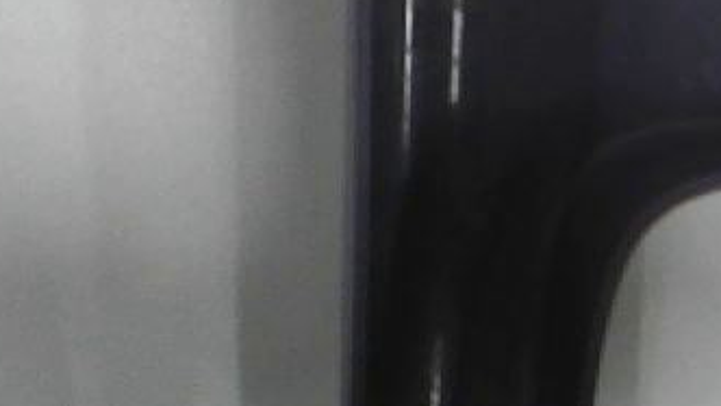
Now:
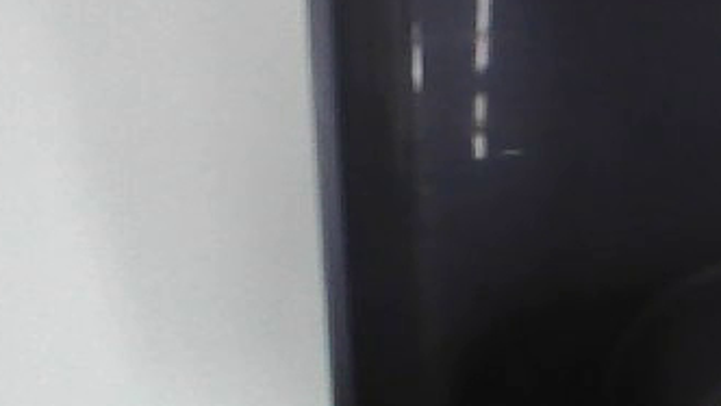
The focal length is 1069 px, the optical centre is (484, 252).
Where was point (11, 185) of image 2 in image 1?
out of view
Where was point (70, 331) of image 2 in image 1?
out of view
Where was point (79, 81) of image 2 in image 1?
out of view
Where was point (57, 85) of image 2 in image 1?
out of view
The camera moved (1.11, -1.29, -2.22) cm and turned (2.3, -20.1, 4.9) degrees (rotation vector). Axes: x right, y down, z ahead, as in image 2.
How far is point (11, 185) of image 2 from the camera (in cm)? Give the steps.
Match in image 1: out of view, so can't triangulate
Depth ≈ 17.3 cm
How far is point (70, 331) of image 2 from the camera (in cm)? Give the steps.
Match in image 1: out of view, so can't triangulate
Depth ≈ 17.8 cm
